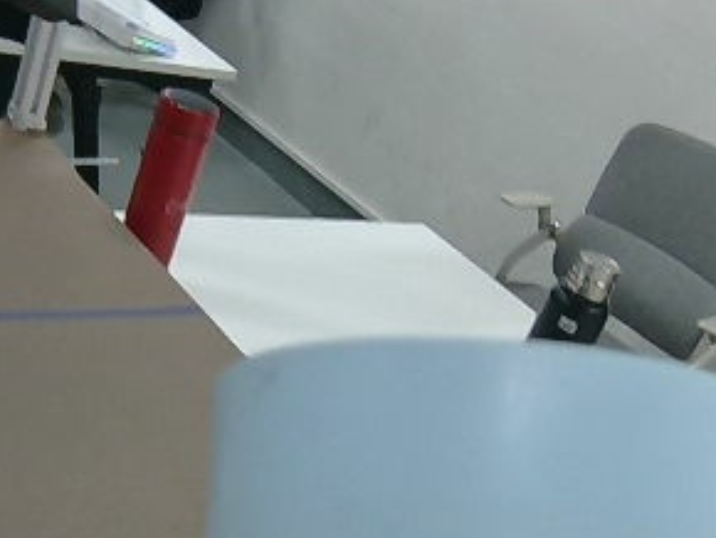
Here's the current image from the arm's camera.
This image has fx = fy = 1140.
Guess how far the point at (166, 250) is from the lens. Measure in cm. ~128.3 centimeters
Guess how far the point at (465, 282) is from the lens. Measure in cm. ~167.2 centimeters
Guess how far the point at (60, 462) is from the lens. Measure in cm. ~80.0 centimeters
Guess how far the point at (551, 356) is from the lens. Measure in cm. ~11.7 centimeters
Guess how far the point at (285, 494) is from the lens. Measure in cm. ~12.0 centimeters
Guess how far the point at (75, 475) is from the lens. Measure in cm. ~79.4 centimeters
